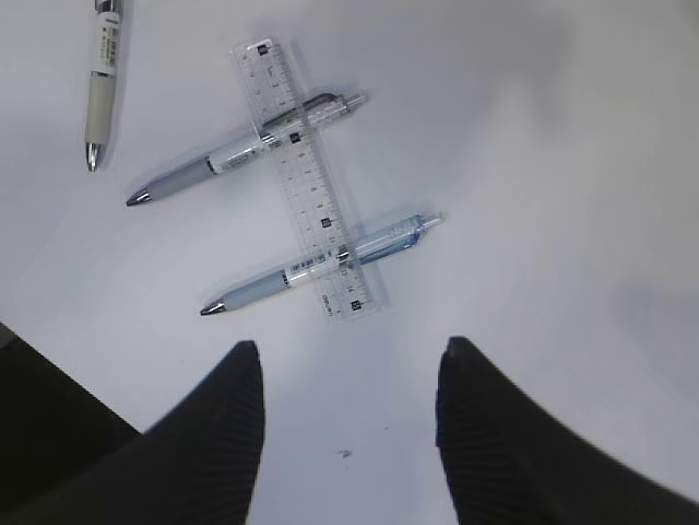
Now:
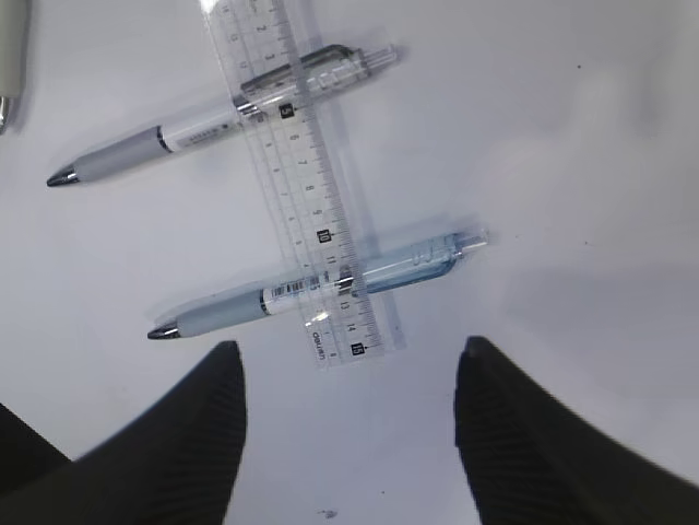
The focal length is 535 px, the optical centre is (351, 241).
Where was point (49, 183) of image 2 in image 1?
[128, 203]
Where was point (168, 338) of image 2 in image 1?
[216, 313]
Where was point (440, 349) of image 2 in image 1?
[416, 302]
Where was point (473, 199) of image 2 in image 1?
[428, 189]
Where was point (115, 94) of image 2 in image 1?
[175, 137]
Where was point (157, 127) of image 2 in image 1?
[207, 157]
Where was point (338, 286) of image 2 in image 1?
[338, 258]
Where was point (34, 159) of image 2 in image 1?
[116, 187]
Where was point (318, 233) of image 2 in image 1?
[321, 221]
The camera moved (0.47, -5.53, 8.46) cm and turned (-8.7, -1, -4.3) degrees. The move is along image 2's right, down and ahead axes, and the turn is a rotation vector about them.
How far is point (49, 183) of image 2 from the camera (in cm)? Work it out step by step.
Same point in image 1: (128, 203)
Lens distortion: small
Without the rotation = (128, 203) rotated by (8.7, 1, 4.3) degrees = (140, 104)
Shift in x = 140 - 49 = 91 px
Pixels from centre = 140 - 351 = -211 px
Depth = (focal length * move right - pixels from centre * move ahead) / shift = (535 * 0.47 - (-211) * 8.46) / 91 = (251.45 - (-1785.06)) / 91 = 2036.51 / 91 = 22.4 cm
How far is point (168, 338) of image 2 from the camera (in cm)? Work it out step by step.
Same point in image 1: (216, 313)
Lens distortion: small
Without the rotation = (216, 313) rotated by (8.7, 1, 4.3) degrees = (225, 221)
Shift in y = 221 - 338 = -117 px
Pixels from centre = 221 - 241 = -20 px
Depth = (focal length * move down - pixels from centre * move ahead) / shift = (535 * (-5.53) - (-20) * 8.46) / (-117) = (-2958.55 - (-169.2)) / (-117) = -2789.35 / (-117) = 23.8 cm
